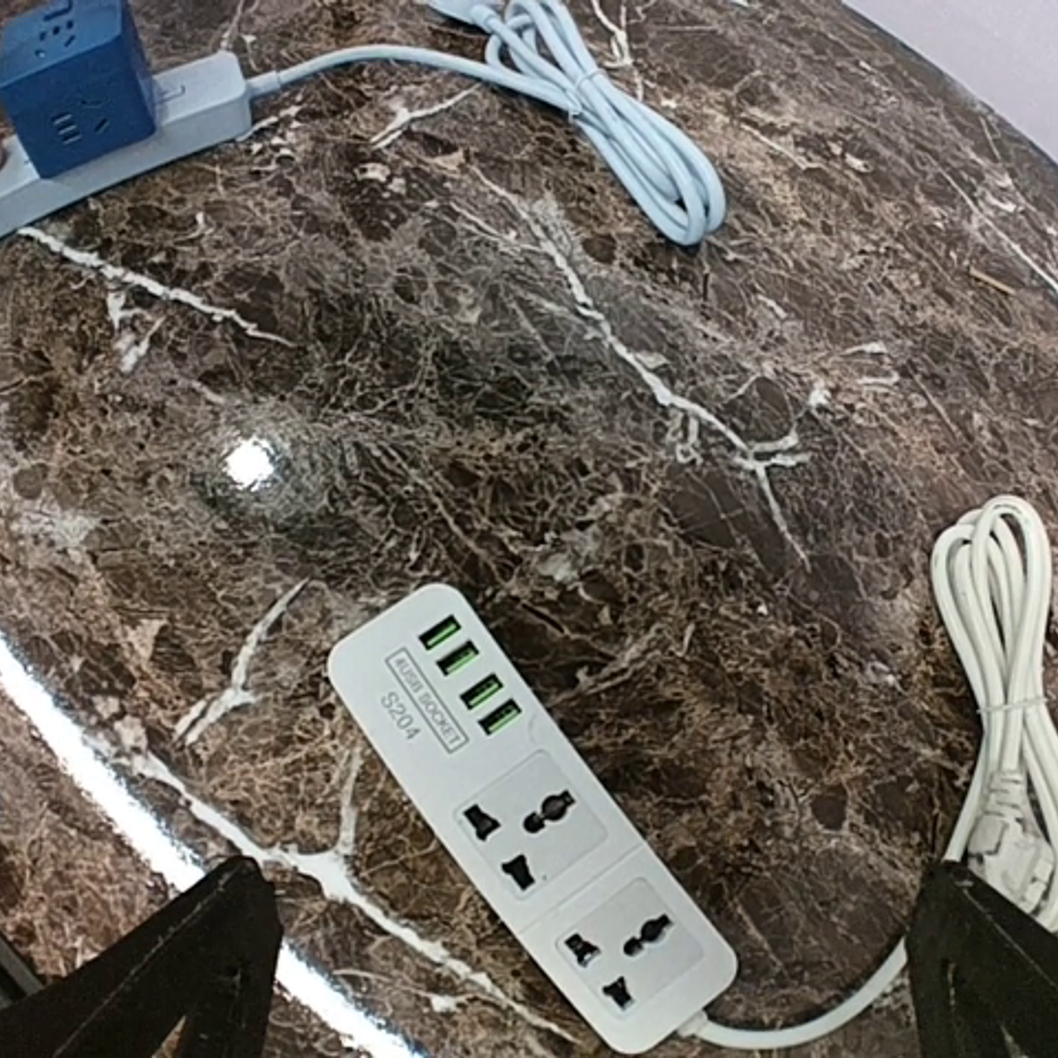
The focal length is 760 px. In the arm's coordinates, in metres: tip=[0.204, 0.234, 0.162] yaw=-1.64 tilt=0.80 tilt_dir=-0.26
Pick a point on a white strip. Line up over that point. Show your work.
White strip: at (527, 818)
Where the gripper would land: (516, 846)
Gap right in the picture ≈ 0.003 m
Gap up in the picture ≈ 0.008 m
Picture right, in the arm's axes = (cos(yaw), sin(yaw)) = (cos(-1.64), sin(-1.64)) = (-0.069, -0.998)
Picture up, in the arm's axes = (-sin(yaw), cos(yaw)) = (0.998, -0.069)
Move = gap right · picture right + gap up · picture up = 0.003 · (-0.069, -0.998) + 0.008 · (0.998, -0.069) = (0.008, -0.004) m
Target = tip + move = (0.204, 0.234) + (0.008, -0.004) = (0.212, 0.230) m
Distance to move = √(0.008² + (-0.004)²) = 0.009 m
Lined up already (within 0.02 m)? 0.009 < 0.02, so yes
